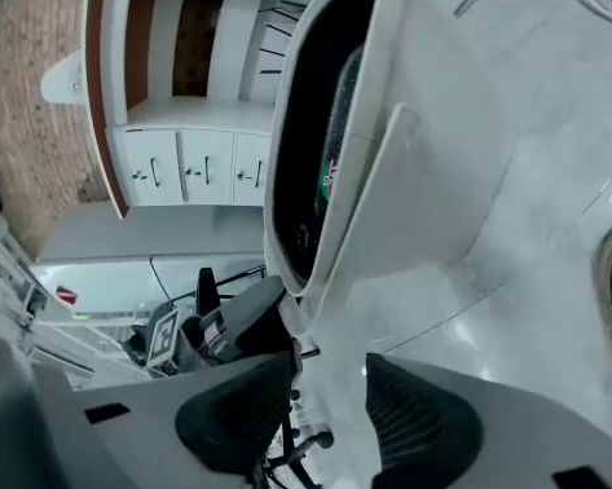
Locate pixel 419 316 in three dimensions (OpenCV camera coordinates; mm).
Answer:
(184, 115, 273)

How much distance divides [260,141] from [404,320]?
2.258 ft

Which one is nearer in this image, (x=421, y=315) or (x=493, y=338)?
(x=493, y=338)

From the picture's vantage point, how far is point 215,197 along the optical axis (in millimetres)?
768

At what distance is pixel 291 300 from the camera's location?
19.5cm

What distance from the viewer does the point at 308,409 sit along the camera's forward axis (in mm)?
768

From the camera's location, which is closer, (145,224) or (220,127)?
(220,127)

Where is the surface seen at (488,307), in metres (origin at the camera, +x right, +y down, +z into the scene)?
(0.221, 0.074, 0.173)

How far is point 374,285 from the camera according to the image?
38.5cm

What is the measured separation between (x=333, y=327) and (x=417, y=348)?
0.313 metres

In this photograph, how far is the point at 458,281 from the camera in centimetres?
21.6

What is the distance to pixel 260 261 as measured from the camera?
1.074 metres

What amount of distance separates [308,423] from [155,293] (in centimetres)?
111.5

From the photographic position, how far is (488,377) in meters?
0.154

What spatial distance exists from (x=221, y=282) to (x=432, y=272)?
91.2cm

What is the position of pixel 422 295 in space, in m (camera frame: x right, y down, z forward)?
(0.184, 0.080, 0.273)

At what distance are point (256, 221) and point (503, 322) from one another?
124.0 centimetres

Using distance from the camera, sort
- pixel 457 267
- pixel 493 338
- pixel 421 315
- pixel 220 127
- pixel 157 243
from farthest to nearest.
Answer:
pixel 157 243 → pixel 220 127 → pixel 421 315 → pixel 457 267 → pixel 493 338

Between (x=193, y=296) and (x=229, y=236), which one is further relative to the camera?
(x=229, y=236)

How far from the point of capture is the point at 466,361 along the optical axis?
0.188 meters

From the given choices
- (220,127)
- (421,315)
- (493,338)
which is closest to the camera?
(493,338)

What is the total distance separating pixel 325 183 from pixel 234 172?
0.572 m

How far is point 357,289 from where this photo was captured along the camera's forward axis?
17.39 inches
